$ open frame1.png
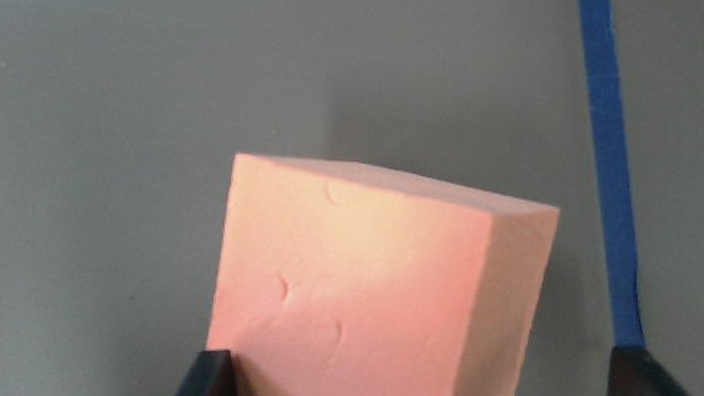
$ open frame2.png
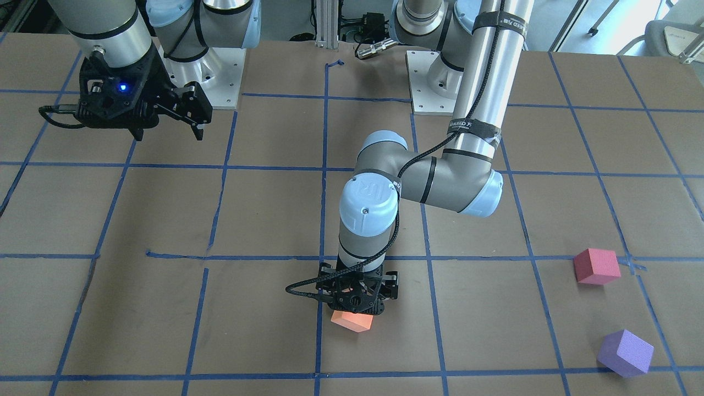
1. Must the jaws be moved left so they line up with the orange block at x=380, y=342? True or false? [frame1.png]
true
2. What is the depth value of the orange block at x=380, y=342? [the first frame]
128 mm
